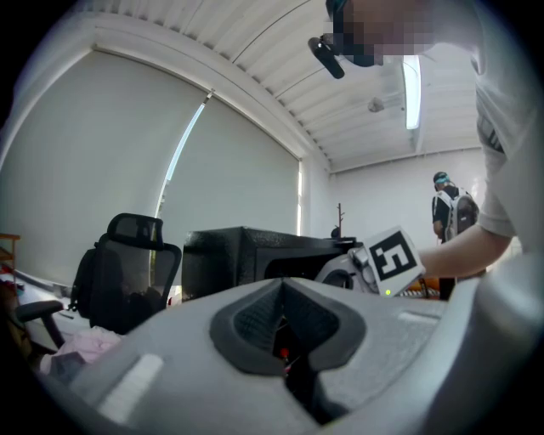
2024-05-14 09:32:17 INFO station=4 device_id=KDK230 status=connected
Which is farther from the spot the photo was taken from, the spot at (242, 259) or the spot at (282, 115)?
=> The spot at (282, 115)
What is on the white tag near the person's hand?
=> A black square marker pattern
Distance from the spot at (242, 259) to the spot at (388, 152) (centimetres)?
=> About 304 cm
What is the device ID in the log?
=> The device ID in the log is KDK230.
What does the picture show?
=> A fisheye view from a gripper in a white room, with a person leaning in close, a black office chair, a black box-like object and another person in the background.
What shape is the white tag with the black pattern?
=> Square
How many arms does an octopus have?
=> An octopus has eight arms.
